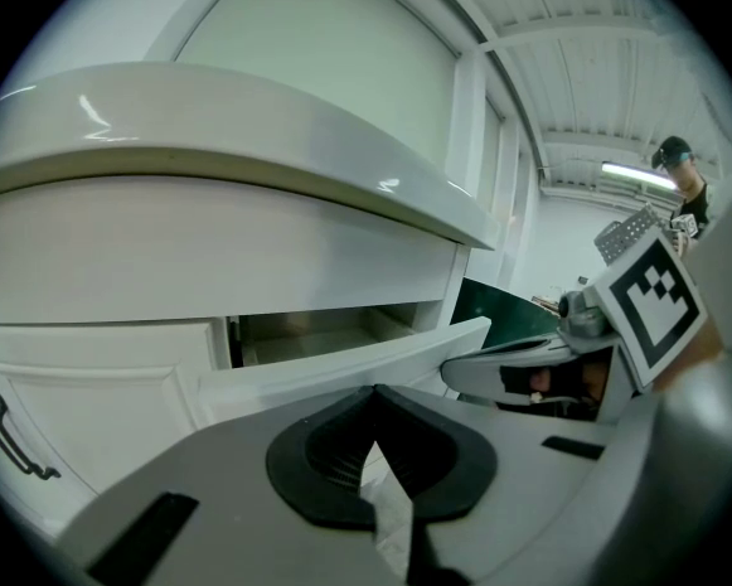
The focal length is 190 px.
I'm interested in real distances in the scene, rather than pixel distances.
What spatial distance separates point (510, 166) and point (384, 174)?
2.33 meters

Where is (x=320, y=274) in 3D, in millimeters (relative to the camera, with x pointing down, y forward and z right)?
(-15, 146, -35)

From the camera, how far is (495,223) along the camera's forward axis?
0.796ft

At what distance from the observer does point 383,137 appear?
102 millimetres

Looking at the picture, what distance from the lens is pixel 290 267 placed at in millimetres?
130

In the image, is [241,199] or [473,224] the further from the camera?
[473,224]

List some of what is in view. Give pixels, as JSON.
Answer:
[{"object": "cabinet door handle", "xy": [3, 432]}]

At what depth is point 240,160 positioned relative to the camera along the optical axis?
73 mm

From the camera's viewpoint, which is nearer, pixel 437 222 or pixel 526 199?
pixel 437 222

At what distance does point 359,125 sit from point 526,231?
3101 mm

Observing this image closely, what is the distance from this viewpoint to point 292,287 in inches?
5.35

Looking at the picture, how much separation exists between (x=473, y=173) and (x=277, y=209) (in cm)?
141.4

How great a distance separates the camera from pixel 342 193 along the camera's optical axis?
0.12 m

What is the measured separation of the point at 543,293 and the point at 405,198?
3.93 m

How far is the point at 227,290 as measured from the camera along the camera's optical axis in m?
0.11

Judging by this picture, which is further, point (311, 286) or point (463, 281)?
point (463, 281)

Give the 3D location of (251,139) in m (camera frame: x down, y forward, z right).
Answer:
(-0.072, 0.067, -0.054)

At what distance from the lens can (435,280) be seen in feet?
0.82
